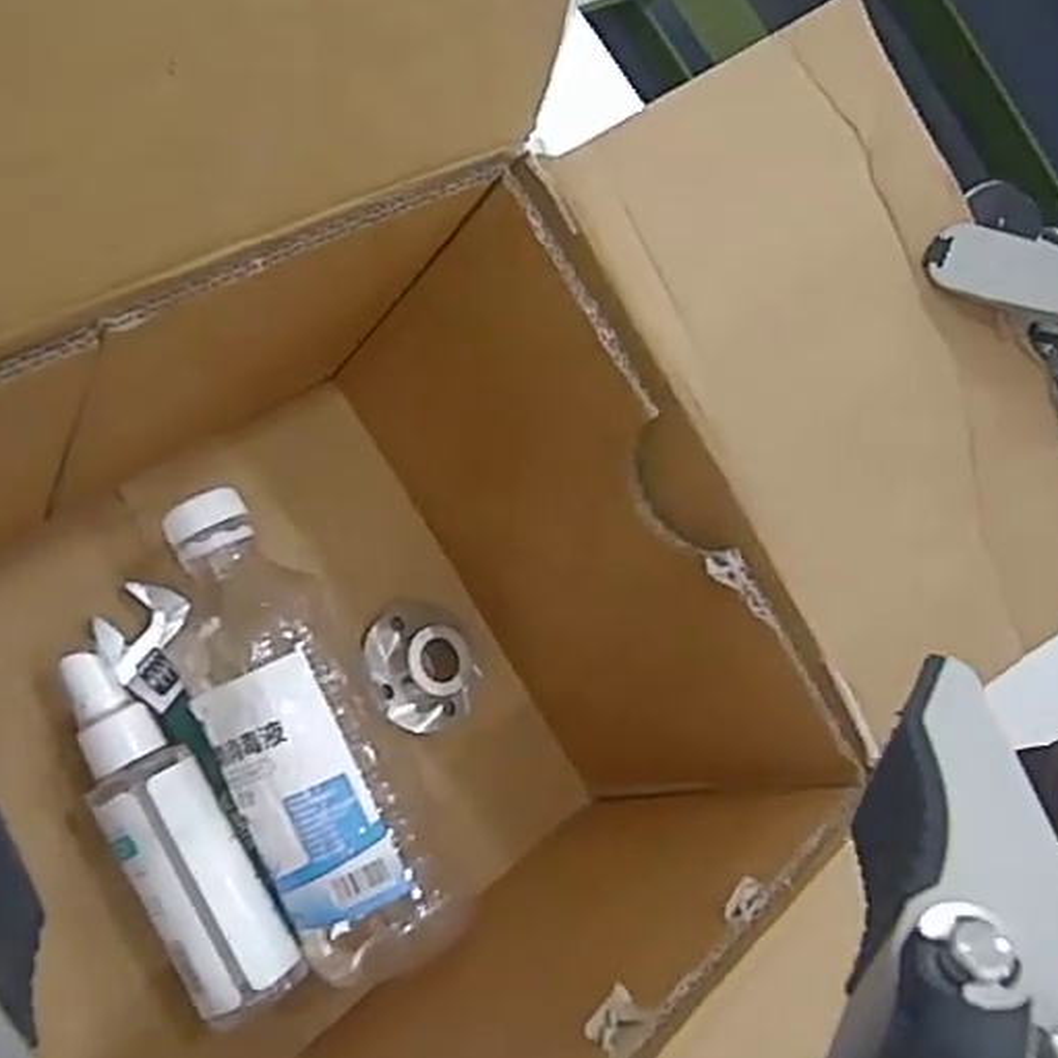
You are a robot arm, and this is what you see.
Any idea how wide the spray bottle is (centimetres)? A rough figure will do. 4 centimetres.
Longest visible extent of the spray bottle (centimetres)? A rough figure will do. 14 centimetres.
What's the distance from my viewpoint to the wrench (centimetres)? A rough figure will do. 37 centimetres.
